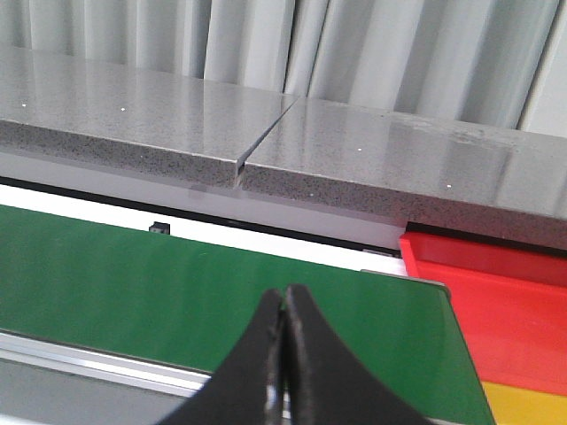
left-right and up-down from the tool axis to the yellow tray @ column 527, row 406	right 7.2 inches, then down 7.6 inches
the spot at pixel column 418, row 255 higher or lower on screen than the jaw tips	higher
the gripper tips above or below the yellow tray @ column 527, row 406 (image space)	above
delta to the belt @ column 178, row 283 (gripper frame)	left 3.2 inches, then down 4.1 inches, then forward 7.5 inches
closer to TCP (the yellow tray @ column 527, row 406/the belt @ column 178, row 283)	belt
